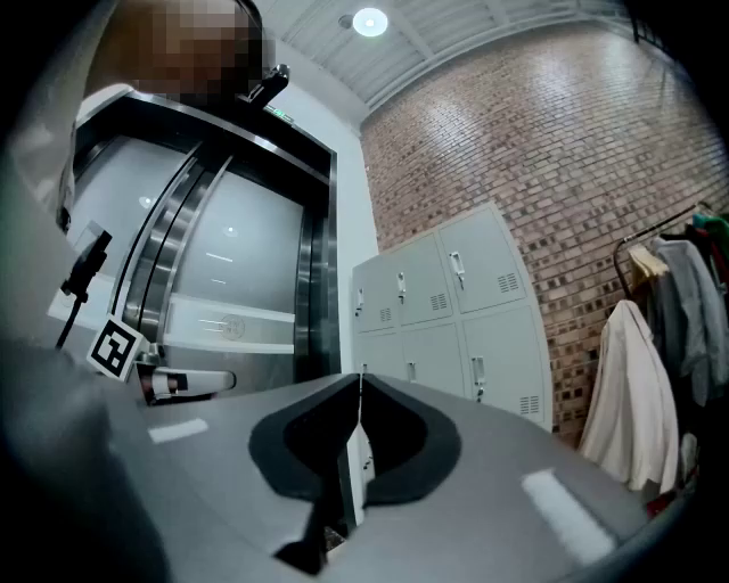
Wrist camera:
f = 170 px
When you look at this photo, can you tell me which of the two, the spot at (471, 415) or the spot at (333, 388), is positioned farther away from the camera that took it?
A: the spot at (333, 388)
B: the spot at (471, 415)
A

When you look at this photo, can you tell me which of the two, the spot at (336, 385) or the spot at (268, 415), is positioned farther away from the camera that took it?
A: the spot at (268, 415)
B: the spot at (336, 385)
B

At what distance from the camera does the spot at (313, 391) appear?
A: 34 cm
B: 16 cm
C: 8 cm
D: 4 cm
C

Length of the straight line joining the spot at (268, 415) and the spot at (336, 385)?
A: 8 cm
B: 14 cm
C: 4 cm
C

